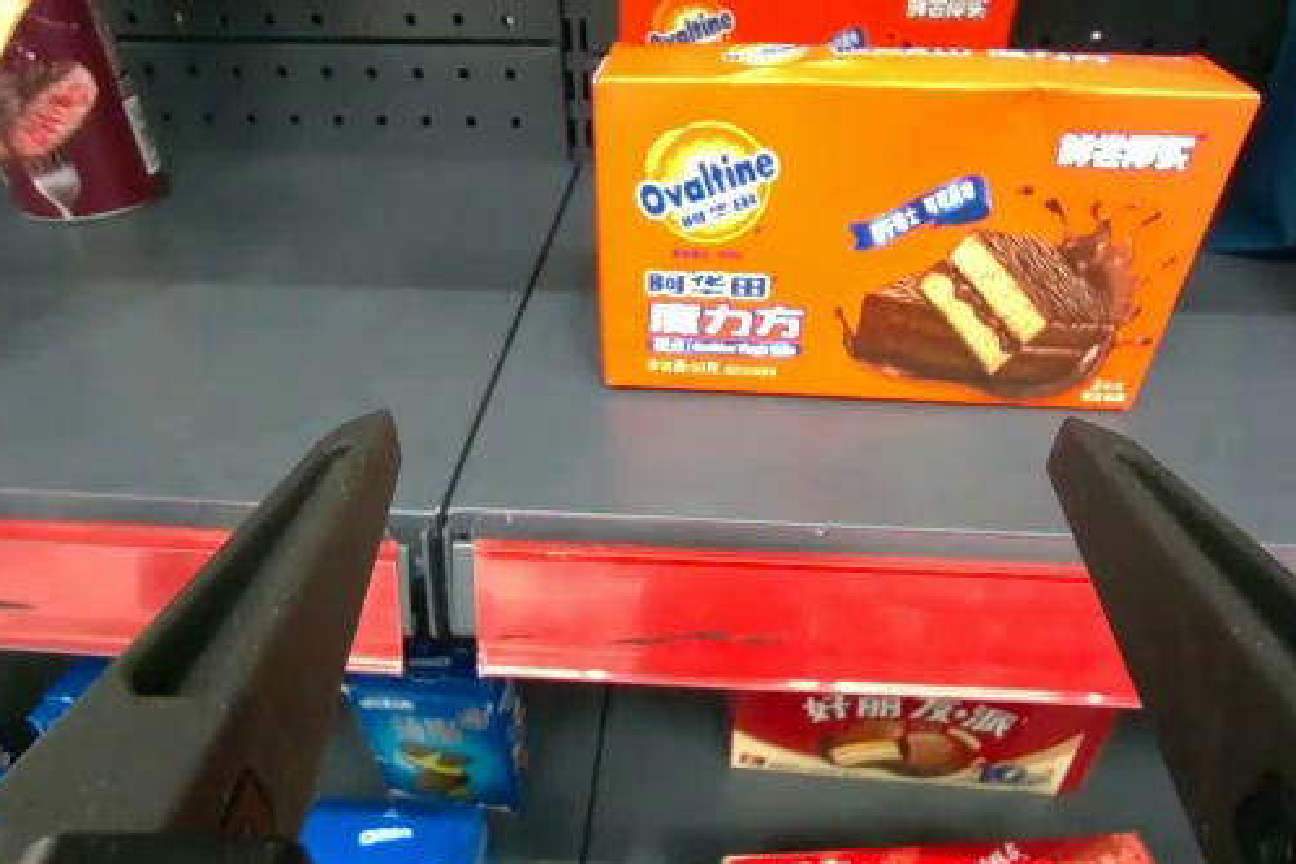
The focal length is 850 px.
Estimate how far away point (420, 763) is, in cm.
58.7
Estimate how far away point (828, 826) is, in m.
0.606
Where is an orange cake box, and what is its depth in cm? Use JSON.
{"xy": [922, 222], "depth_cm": 24.8}
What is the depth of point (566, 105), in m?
0.449
